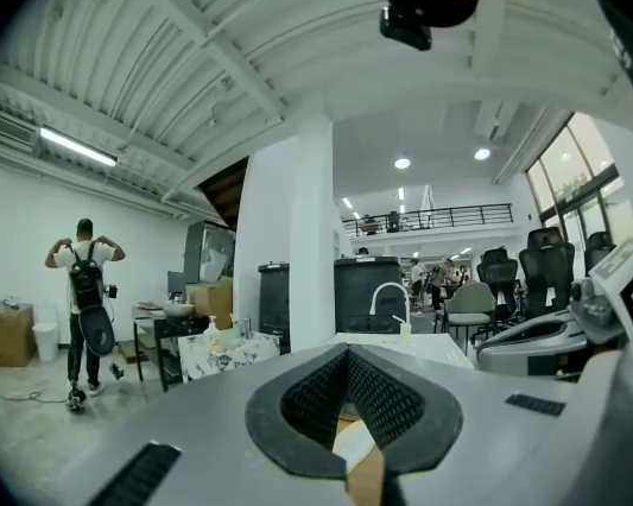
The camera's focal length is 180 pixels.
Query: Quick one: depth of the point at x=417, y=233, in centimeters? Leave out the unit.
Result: 551
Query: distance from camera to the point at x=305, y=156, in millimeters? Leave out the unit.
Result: 1230
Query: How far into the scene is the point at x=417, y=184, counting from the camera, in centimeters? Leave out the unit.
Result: 537
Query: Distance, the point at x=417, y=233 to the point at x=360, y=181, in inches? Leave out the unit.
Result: 107
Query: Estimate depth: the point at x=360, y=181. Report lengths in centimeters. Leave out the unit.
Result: 598
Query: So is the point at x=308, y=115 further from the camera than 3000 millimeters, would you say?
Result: no
